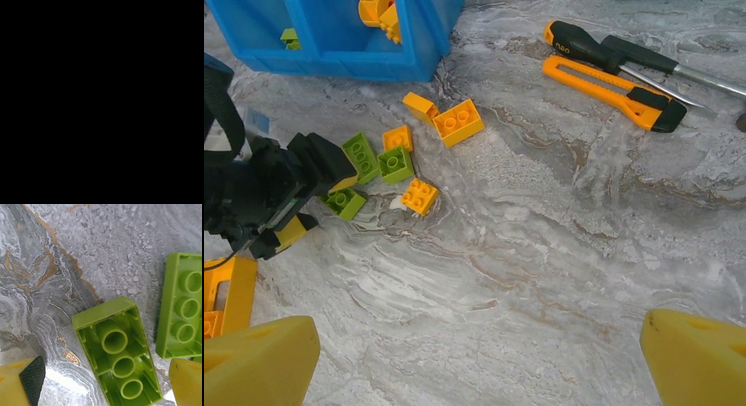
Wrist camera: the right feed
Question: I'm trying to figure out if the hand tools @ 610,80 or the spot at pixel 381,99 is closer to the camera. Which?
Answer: hand tools @ 610,80

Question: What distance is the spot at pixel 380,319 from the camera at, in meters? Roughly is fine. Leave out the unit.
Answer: 0.33

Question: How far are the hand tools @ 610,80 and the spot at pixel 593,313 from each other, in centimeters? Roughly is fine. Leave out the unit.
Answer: 23

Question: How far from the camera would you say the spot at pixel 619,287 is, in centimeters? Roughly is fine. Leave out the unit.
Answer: 28

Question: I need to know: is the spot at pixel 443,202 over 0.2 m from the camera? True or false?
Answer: True

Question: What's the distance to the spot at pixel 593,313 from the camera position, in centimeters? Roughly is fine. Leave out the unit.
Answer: 28

